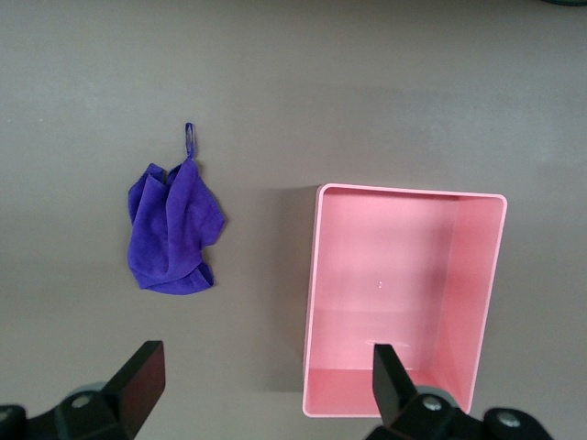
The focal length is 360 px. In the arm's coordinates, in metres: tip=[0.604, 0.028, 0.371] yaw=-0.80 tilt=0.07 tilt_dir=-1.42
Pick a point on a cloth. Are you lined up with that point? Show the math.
Cloth: at (172, 232)
Spot straight below the gripper: (272, 222)
Offset right in the picture: about -0.139 m
Offset up in the picture: about -0.005 m
Picture right, in the arm's axes = (cos(yaw), sin(yaw)) = (cos(-0.80), sin(-0.80)) = (0.697, -0.717)
Picture up, in the arm's axes = (-sin(yaw), cos(yaw)) = (0.717, 0.697)
Move = offset right * picture right + offset up * picture up = -0.139 * (0.697, -0.717) + (-0.005) * (0.717, 0.697) = (-0.100, 0.096) m
Target = tip + move = (0.604, 0.028) + (-0.100, 0.096) = (0.504, 0.124) m
Length of the move = sqrt((-0.100)^2 + 0.096^2) = 0.139 m
Lined up (within 0.02 m)? 0.139 >= 0.02, so no
